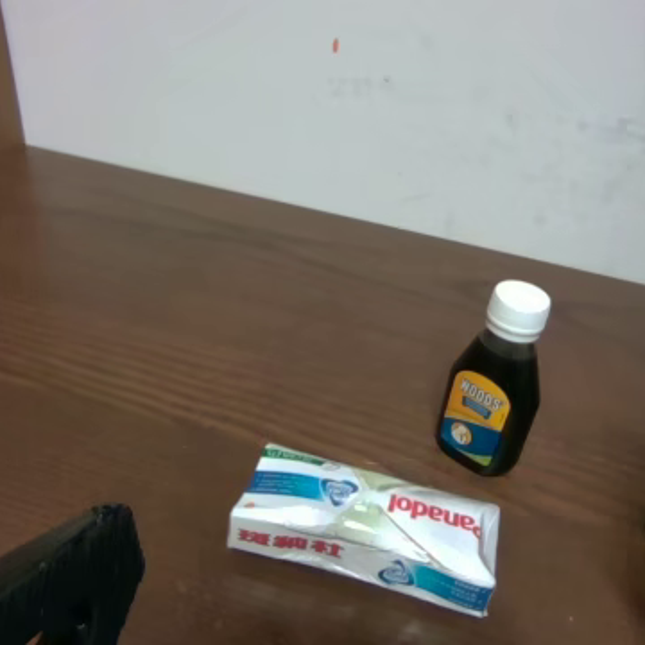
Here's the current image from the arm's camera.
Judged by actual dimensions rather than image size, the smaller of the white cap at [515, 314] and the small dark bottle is the white cap.
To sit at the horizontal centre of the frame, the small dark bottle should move left.
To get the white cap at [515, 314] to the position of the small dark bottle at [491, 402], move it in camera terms 0.8 cm to the left, 4.7 cm down and 2.5 cm forward.
